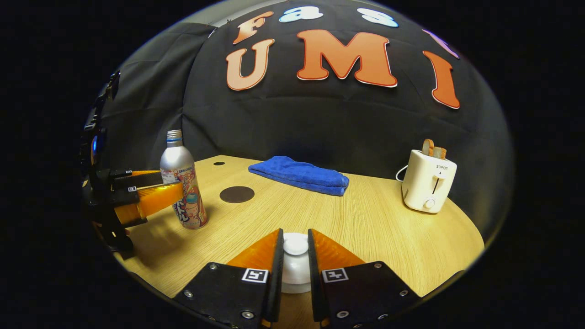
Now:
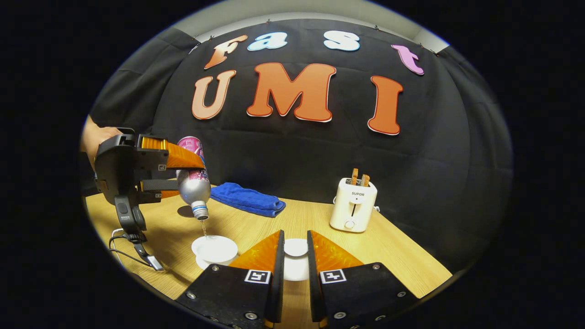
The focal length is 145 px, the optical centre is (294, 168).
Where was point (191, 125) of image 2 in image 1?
[228, 98]
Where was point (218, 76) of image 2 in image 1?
[253, 47]
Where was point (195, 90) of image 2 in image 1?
[227, 64]
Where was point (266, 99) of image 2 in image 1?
[319, 63]
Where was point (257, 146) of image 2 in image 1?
[315, 113]
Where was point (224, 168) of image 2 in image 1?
[272, 140]
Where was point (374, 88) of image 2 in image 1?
[429, 61]
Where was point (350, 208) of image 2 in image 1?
[433, 183]
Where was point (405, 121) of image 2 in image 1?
[461, 97]
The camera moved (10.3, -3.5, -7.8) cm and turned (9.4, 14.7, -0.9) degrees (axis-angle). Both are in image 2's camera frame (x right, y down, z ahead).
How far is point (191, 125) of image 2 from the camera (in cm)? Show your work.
In image 1: (228, 98)
Lens distortion: too large to triangulate
Estimated depth ≈ 60.5 cm
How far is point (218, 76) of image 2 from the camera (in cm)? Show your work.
In image 1: (253, 47)
Lens distortion: too large to triangulate
Estimated depth ≈ 52.6 cm
